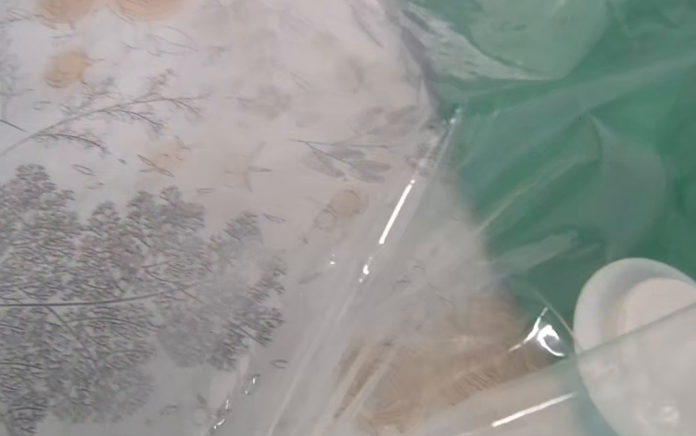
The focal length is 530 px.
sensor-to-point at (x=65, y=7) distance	10 inches
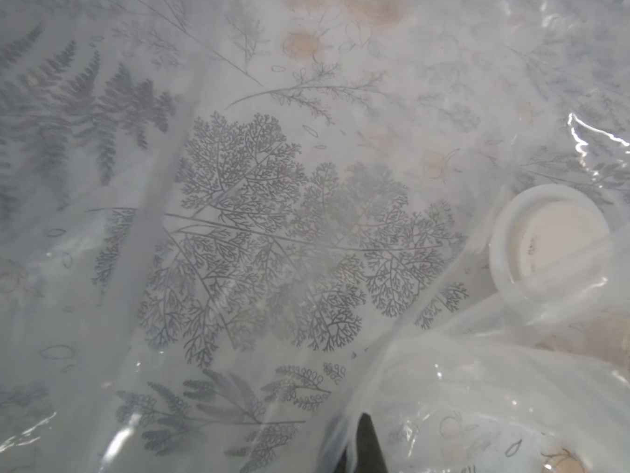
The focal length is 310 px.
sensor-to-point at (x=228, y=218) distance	5 inches
